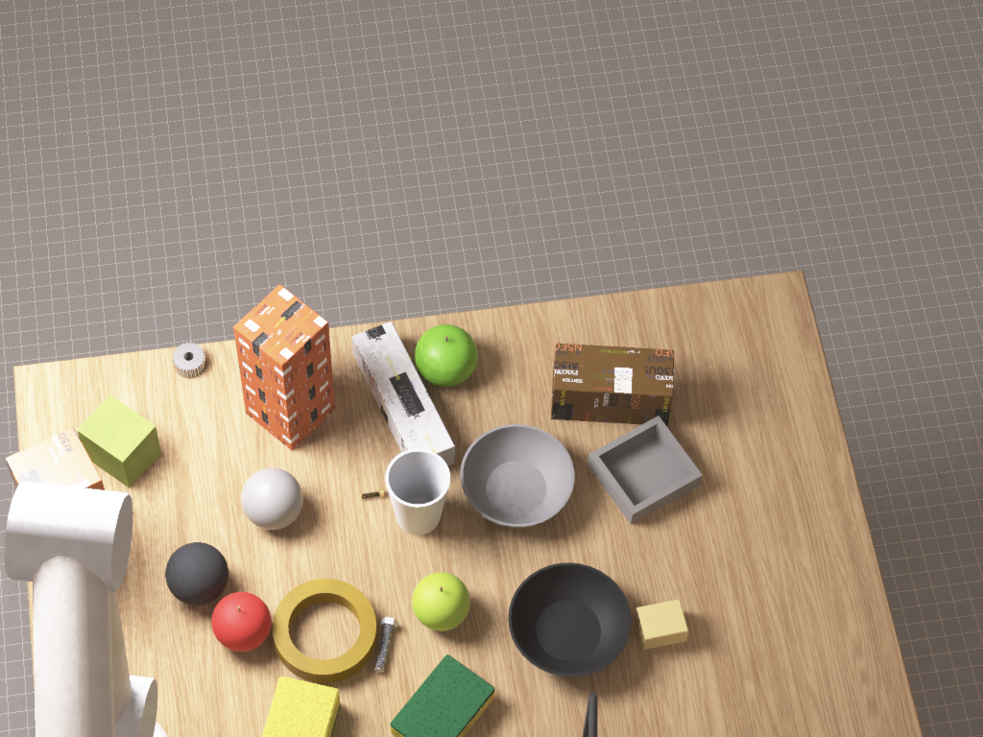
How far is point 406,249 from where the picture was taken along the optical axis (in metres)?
3.400

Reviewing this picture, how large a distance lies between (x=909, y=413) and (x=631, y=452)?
84.3cm

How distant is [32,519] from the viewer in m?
1.962

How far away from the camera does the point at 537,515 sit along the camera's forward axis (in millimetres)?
2519

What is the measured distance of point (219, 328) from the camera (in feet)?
10.917

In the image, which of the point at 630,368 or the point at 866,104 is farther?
the point at 866,104

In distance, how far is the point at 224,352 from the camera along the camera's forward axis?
262.1cm

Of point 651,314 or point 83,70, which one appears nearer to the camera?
point 651,314

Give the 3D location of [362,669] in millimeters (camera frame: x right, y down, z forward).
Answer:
(-136, 316, 2439)

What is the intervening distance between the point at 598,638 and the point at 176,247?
1.192m

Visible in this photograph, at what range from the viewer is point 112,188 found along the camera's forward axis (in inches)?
135.43

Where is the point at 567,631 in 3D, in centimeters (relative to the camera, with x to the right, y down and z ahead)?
(8.1, 27.9, 246.1)

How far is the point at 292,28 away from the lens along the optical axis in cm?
359.2

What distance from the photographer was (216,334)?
130.82 inches

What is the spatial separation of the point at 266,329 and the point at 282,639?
0.325 meters

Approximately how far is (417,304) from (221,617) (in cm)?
102.5

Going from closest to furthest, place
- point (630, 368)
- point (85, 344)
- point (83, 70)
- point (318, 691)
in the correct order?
point (318, 691)
point (630, 368)
point (85, 344)
point (83, 70)
